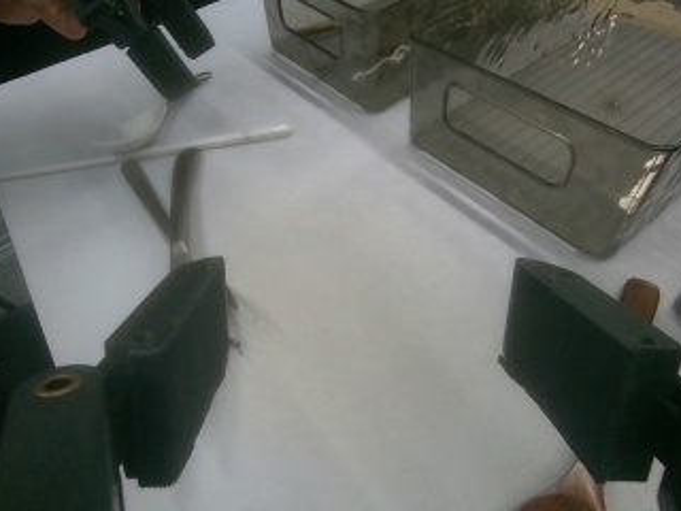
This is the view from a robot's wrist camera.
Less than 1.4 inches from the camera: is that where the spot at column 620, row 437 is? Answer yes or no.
no

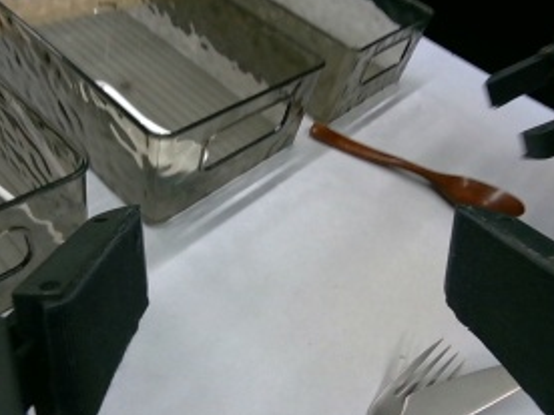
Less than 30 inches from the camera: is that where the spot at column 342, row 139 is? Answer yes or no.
yes

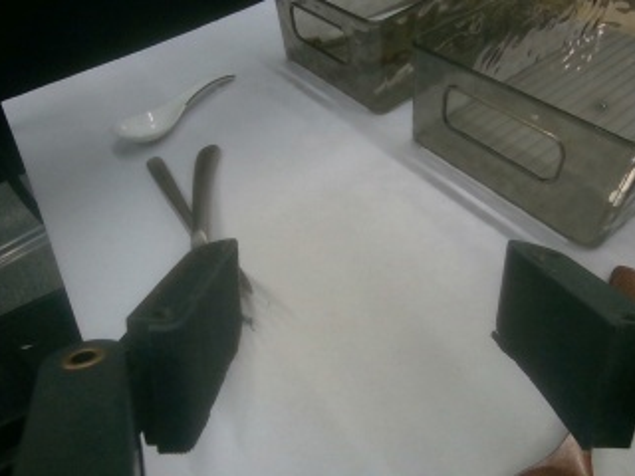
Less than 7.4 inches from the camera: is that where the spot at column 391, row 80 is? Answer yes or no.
no

